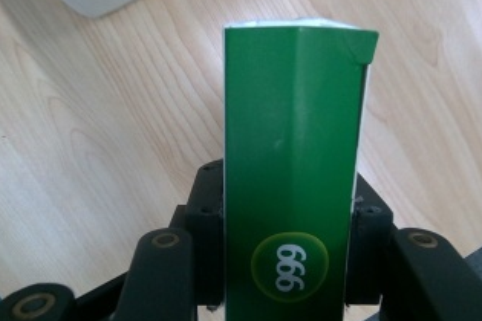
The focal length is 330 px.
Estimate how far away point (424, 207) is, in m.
0.294
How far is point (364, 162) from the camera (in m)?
0.284
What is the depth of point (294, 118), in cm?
6.8
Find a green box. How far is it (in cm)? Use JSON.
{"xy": [296, 60], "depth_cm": 6.5}
